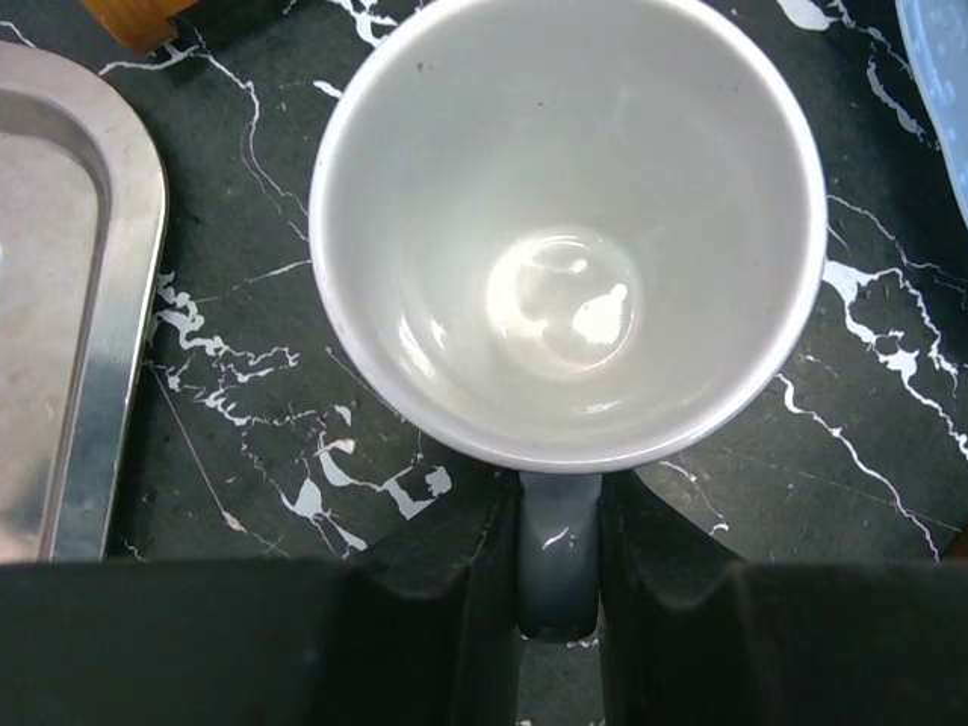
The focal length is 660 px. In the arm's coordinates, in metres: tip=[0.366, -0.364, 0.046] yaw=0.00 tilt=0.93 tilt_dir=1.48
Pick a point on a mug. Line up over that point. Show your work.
Mug: pixel (569, 189)
Going straight down, the gripper lands at: (546, 439)
Offset right in the picture ≈ -0.002 m
Offset up in the picture ≈ 0.048 m
Picture right, in the arm's axes = (cos(yaw), sin(yaw)) = (cos(0.00), sin(0.00)) = (1.000, 0.000)
Picture up, in the arm's axes = (-sin(yaw), cos(yaw)) = (0.000, 1.000)
Move = offset right · picture right + offset up · picture up = -0.002 · (1.000, 0.000) + 0.048 · (0.000, 1.000) = (-0.002, 0.048) m
Target = tip + move = (0.366, -0.364) + (-0.002, 0.048) = (0.364, -0.316) m
Length of the move = √((-0.002)² + 0.048²) = 0.048 m
Lined up before moving (within 0.02 m)? 0.048 ≥ 0.02, so no
